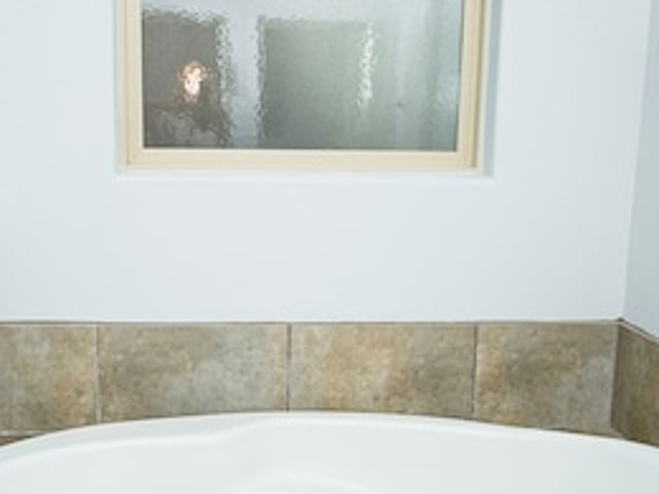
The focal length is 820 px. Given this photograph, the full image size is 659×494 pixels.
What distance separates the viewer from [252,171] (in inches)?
74.8

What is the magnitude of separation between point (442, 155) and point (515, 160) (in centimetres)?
17

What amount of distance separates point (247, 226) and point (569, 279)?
79 cm

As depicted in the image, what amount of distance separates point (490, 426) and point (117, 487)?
32.3 inches

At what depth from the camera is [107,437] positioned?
1.70 meters

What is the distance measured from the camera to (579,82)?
1976 millimetres

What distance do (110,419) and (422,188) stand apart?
3.01ft

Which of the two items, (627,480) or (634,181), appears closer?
(627,480)

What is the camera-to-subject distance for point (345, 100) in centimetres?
197

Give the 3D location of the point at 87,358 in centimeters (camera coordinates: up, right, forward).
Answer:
(-26, -57, 189)

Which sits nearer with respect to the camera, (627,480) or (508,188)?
(627,480)

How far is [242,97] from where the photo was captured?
6.33 ft

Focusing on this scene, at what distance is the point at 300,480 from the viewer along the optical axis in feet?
5.97

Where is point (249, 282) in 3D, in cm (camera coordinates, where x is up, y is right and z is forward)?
(-9, -19, 192)

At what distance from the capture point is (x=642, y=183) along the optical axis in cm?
200

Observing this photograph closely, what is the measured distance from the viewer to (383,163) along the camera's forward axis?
1997mm

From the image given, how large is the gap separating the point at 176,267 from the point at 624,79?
44.5 inches

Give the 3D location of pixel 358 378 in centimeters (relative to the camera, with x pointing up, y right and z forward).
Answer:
(-32, 7, 198)

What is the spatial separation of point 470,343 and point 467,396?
0.14 metres

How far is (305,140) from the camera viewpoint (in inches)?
77.4

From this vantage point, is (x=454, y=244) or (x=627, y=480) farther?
(x=454, y=244)
